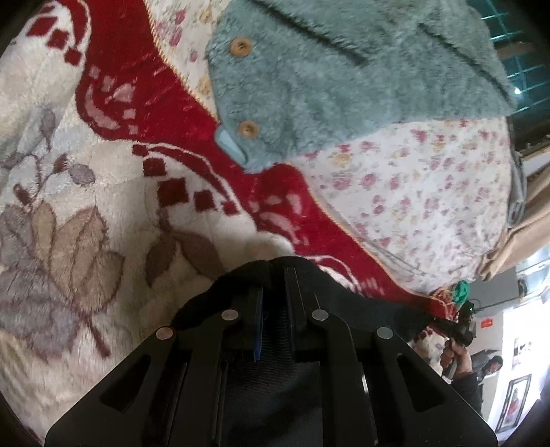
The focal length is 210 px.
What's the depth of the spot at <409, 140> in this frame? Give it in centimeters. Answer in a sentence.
The spot at <409, 140> lies at roughly 29.2 centimeters from the camera.

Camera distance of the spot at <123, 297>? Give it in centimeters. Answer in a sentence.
The range from the camera to the spot at <123, 297> is 11.2 centimeters.

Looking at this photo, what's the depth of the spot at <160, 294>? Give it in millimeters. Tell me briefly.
The spot at <160, 294> is at a depth of 132 millimeters.

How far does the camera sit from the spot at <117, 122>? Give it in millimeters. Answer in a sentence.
Along the camera's viewing axis, the spot at <117, 122> is 153 millimeters out.

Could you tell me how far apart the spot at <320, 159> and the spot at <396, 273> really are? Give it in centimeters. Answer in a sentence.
A straight line from the spot at <320, 159> to the spot at <396, 273> would be 39.9 centimeters long.

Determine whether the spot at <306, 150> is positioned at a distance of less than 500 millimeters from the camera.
yes

